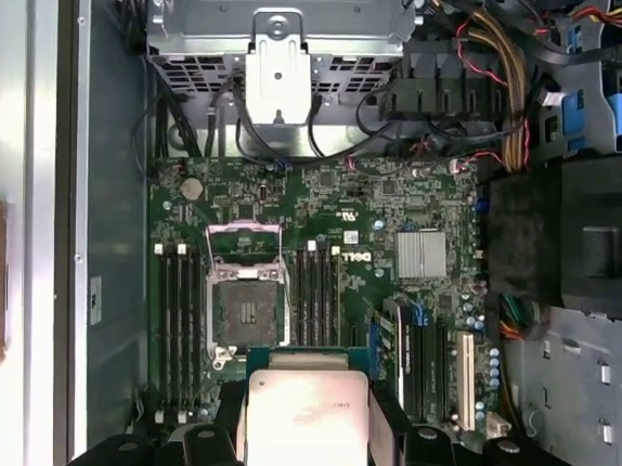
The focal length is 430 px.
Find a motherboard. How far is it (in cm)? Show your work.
Position in the image: (346, 253)
Edges: (148, 296), (482, 296)
Size in the image = 482 - 148 = 334 px
True size: about 30.7 cm
Distance = focal length * true size / size in the image = 430 * 30.7 / 334 = 39.5 cm
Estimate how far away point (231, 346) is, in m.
0.389
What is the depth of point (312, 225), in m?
0.397
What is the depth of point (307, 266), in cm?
39.0
